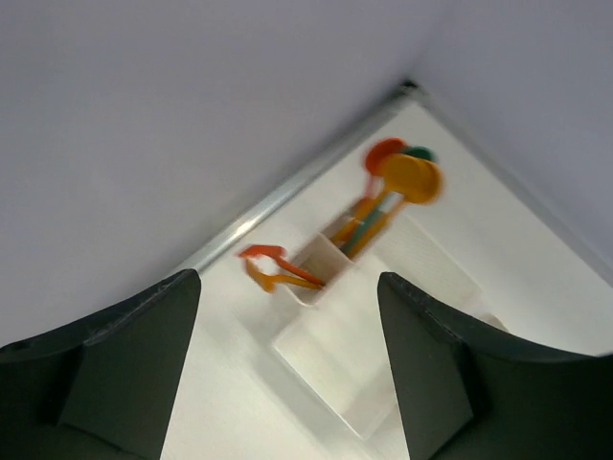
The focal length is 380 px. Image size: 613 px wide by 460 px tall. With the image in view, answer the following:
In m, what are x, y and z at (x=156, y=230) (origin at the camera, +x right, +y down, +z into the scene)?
(-0.145, -0.005, 0.371)

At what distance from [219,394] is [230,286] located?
0.123m

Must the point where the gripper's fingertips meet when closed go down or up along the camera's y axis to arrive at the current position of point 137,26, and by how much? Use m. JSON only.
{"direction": "up", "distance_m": 0.121}

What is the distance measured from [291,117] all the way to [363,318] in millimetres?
253

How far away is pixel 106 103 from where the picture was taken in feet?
0.681

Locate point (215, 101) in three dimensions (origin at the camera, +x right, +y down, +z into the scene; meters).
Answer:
(-0.065, -0.101, 0.280)

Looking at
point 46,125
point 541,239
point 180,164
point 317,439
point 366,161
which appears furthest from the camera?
point 541,239

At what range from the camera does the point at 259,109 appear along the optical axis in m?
0.335

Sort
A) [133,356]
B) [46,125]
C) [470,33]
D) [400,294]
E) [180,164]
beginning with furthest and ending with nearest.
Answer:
[470,33] > [180,164] > [46,125] > [400,294] > [133,356]

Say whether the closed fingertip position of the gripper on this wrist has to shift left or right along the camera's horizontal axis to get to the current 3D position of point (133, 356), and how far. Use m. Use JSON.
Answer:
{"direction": "left", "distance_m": 0.037}

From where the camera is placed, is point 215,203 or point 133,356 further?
point 215,203

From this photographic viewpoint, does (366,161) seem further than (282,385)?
No

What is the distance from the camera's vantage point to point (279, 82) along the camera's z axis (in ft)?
1.067

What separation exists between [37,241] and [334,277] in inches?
9.30

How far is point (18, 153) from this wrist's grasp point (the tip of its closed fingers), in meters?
0.159

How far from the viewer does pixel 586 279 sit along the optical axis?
1.743 ft

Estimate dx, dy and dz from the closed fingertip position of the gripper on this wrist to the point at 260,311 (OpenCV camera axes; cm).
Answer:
(-4.6, 7.4, 30.1)

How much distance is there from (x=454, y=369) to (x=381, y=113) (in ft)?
1.841

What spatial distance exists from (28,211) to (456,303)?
420 millimetres

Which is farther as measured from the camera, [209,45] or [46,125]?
[209,45]

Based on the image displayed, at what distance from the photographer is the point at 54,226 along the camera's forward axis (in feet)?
0.837

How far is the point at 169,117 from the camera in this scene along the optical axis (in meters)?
0.255

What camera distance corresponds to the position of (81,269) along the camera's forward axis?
326 mm

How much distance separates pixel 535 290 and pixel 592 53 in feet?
0.971

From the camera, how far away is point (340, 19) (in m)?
0.317

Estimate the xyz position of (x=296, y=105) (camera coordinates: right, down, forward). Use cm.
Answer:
(-0.7, -13.4, 38.5)

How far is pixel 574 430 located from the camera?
4.8 cm
